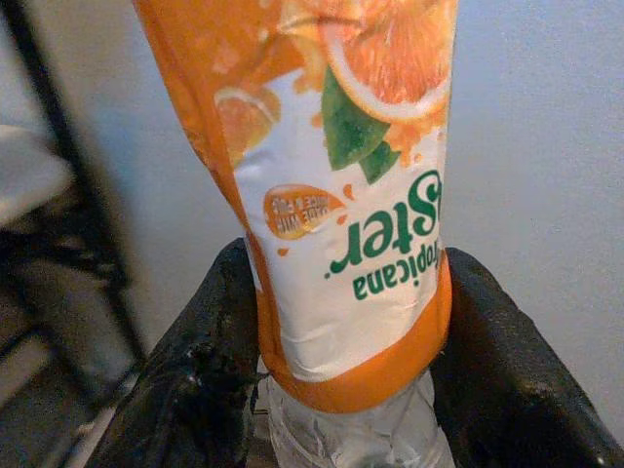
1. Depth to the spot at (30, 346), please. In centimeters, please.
80.1 cm
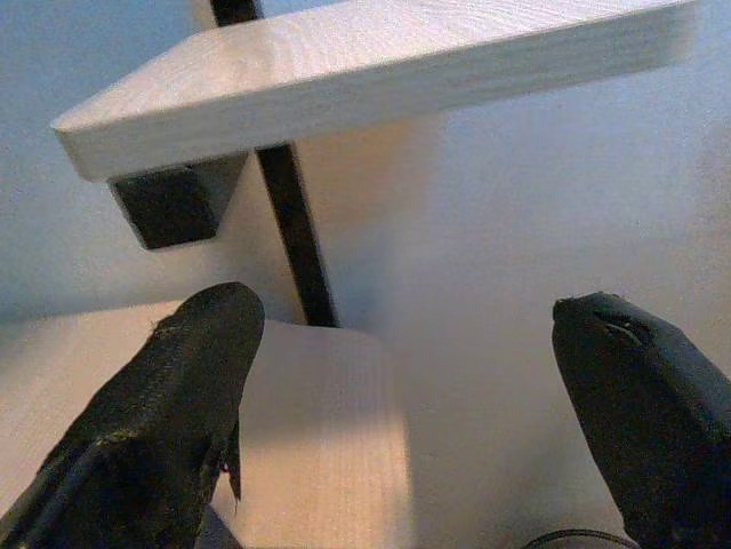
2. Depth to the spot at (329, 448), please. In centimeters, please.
24.3 cm
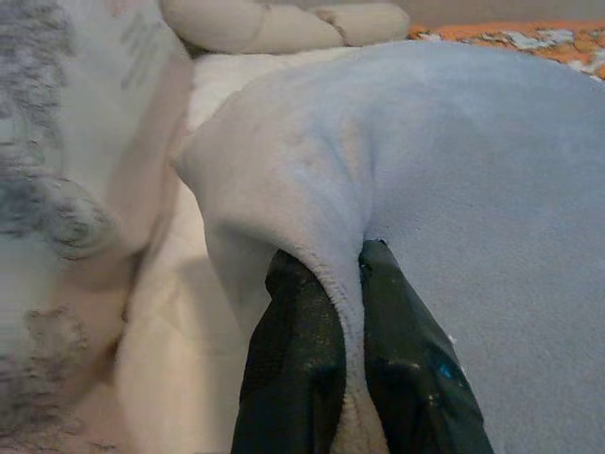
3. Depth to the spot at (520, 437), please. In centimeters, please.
7.6 cm
